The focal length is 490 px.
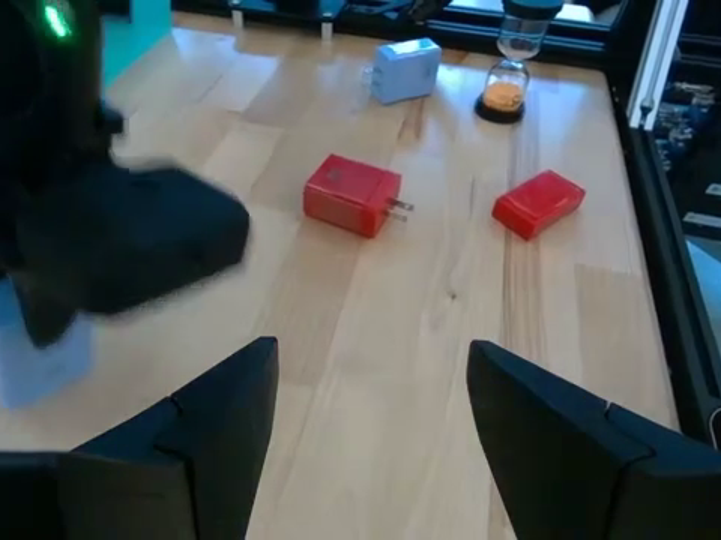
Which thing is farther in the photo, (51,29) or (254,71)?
(254,71)

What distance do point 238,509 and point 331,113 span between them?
1.341 ft

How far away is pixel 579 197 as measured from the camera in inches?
14.30

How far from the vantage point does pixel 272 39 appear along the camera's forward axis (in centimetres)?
53.7

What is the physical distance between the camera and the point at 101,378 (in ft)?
0.83

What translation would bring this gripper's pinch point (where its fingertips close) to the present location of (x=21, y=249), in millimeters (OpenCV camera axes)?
(-102, -26, 26)

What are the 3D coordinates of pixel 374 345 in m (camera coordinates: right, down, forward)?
(0.008, 0.044, 0.282)

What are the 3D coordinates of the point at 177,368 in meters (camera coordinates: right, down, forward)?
(-0.101, 0.054, 0.261)

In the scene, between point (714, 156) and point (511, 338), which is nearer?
point (511, 338)

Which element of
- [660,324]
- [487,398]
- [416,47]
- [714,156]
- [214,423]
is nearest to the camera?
[214,423]

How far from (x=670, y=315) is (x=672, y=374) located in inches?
1.63

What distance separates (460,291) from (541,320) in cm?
5.1

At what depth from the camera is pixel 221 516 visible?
69 mm

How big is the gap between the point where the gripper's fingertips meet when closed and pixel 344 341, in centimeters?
17.4

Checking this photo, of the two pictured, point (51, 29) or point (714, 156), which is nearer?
point (51, 29)

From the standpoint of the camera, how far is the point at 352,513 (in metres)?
0.22

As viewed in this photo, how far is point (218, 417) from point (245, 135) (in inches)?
14.88

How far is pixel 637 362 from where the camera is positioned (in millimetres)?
291

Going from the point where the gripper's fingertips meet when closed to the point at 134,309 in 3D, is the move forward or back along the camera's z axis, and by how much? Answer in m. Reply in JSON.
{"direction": "forward", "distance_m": 0.019}

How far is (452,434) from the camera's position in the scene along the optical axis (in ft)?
0.82

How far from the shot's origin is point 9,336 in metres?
0.19

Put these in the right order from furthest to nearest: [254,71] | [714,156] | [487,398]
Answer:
[714,156] → [254,71] → [487,398]

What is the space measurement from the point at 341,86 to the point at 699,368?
0.37m

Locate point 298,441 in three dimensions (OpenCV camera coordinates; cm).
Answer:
(-3.2, 8.6, 24.0)

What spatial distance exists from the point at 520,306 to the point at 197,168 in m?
0.26

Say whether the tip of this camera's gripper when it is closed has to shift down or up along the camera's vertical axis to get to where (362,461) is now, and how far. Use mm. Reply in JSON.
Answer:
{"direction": "down", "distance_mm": 73}

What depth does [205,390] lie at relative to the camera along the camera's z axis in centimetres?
7.6
